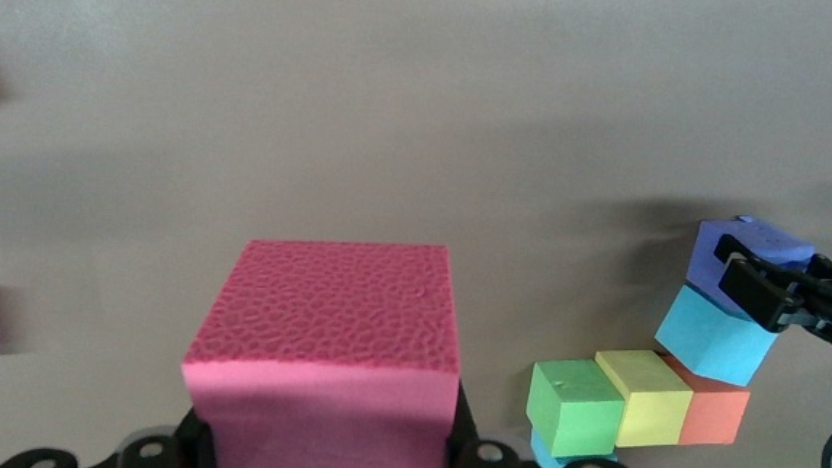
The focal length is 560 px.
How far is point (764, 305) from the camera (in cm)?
37.3
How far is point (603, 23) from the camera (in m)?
0.439
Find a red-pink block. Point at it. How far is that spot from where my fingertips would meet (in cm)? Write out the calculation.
Where the fingertips would meet: at (336, 418), depth ≈ 16.4 cm
Red-pink block: at (320, 365), depth ≈ 11.5 cm
Ahead = object depth - fingertip depth = 11.5 - 16.4 = -4.9 cm
Right of the fingertips ≈ 0.0 cm
Down from the fingertips ≈ -2.9 cm
Distance = √(ahead² + right² + down²) = √((-4.9)² + 0.0² + (-2.9)²) = 5.7 cm
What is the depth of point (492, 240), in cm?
48.9
